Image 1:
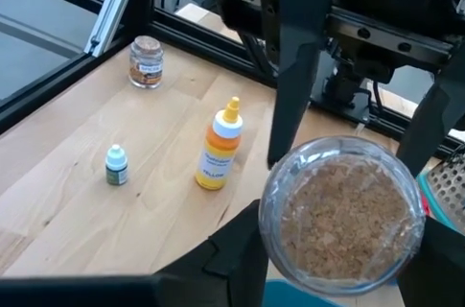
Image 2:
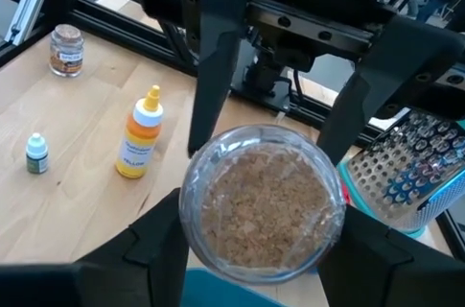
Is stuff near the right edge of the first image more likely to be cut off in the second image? No.
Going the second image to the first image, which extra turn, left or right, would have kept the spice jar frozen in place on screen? Right.
